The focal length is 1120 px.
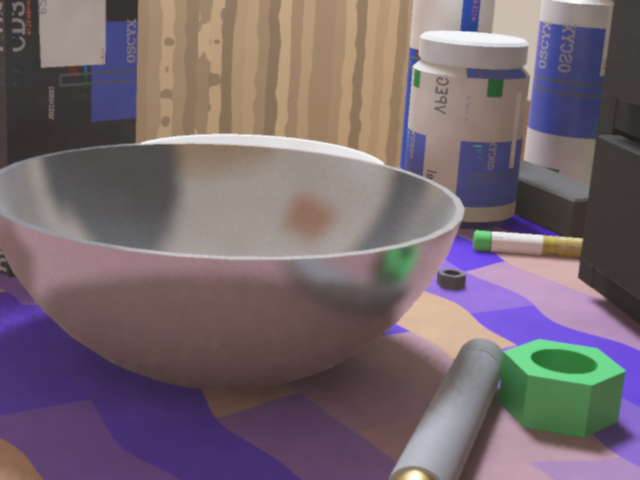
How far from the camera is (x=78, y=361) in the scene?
436mm

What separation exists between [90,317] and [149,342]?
22 millimetres

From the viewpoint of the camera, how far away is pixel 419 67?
25.90 inches

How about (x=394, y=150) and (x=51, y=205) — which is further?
(x=394, y=150)

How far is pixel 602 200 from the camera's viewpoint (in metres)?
0.53

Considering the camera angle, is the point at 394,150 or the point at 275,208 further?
the point at 394,150

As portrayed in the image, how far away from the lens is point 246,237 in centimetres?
51.8

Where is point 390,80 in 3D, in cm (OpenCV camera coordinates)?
(7.3, -16.6, 116.0)

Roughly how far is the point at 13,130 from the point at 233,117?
22.75 inches

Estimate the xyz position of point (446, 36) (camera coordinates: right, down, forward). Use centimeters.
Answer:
(7.4, -11.9, 65.5)

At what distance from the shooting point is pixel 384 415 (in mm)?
405

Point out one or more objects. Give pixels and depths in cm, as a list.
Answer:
- nut [561, 392]: 39.5 cm

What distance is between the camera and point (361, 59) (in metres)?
1.14

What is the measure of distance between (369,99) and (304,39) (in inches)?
4.00

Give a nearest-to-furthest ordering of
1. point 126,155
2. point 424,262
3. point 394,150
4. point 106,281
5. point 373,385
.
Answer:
point 106,281
point 424,262
point 373,385
point 126,155
point 394,150

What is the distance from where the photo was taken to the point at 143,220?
508 mm

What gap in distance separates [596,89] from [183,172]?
1.125 feet

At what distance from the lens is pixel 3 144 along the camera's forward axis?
511 mm
